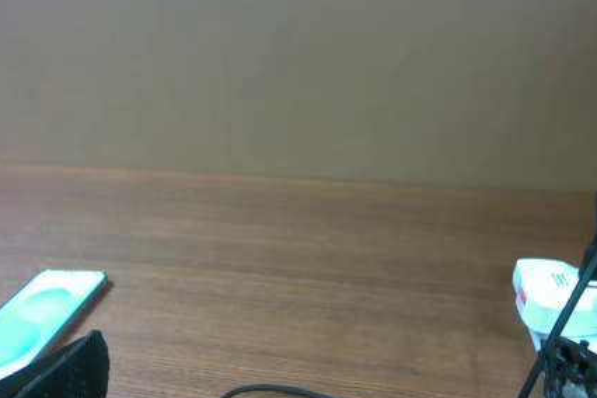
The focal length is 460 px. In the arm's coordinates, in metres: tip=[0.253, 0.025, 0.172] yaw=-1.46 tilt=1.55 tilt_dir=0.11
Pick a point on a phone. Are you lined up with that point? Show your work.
Phone: at (16, 335)
Going straight down, the gripper lands: below the picture
Error right in the picture: about -0.241 m
Error up in the picture: about 0.197 m
Picture right, in the arm's axes = (cos(yaw), sin(yaw)) = (cos(-1.46), sin(-1.46)) = (0.111, -0.994)
Picture up, in the arm's axes = (-sin(yaw), cos(yaw)) = (0.994, 0.111)
Move = error right * picture right + error up * picture up = -0.241 * (0.111, -0.994) + 0.197 * (0.994, 0.111) = (0.169, 0.261) m
Target = tip + move = (0.253, 0.025) + (0.169, 0.261) = (0.422, 0.286) m
Distance to move = sqrt(0.169^2 + 0.261^2) = 0.311 m
Lined up (within 0.02 m)? 0.311 >= 0.02, so no
